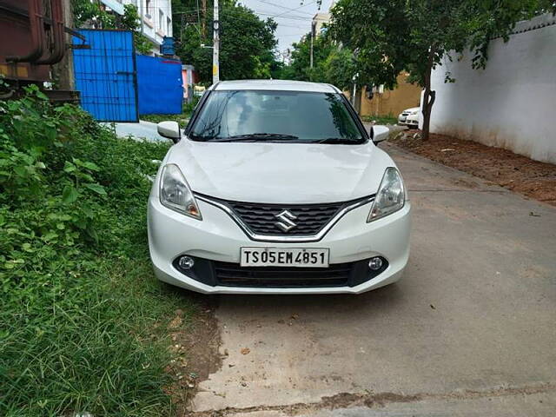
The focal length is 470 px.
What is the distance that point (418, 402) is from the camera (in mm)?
2270

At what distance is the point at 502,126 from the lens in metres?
10.5

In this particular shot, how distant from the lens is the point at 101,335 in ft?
7.93

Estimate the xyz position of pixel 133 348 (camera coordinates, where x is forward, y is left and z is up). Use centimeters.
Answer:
(239, 74, -71)

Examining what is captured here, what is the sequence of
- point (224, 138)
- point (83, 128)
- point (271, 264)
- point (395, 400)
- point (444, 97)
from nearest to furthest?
point (395, 400) < point (271, 264) < point (224, 138) < point (83, 128) < point (444, 97)

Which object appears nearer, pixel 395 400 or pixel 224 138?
pixel 395 400

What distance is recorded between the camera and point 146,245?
3902mm

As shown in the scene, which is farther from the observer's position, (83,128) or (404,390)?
(83,128)

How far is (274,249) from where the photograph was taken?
272 cm

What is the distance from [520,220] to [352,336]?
12.2 ft

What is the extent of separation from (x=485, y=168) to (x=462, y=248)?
16.9 ft

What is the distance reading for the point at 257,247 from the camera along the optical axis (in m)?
2.72

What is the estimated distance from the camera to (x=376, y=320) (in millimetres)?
3080

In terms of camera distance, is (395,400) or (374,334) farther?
(374,334)

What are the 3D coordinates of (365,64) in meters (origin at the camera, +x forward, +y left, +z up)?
(12.10, -2.25, 3.71)

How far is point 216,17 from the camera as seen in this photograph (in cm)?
2003

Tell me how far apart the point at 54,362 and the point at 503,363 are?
7.71 feet

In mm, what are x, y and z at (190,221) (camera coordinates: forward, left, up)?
(2797, 521, -80)

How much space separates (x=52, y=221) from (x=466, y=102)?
11640 millimetres

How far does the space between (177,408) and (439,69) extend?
47.0ft

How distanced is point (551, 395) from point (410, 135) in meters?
13.5

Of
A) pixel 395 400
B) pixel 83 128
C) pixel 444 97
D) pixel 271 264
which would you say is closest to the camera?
pixel 395 400

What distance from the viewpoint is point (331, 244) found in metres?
2.75
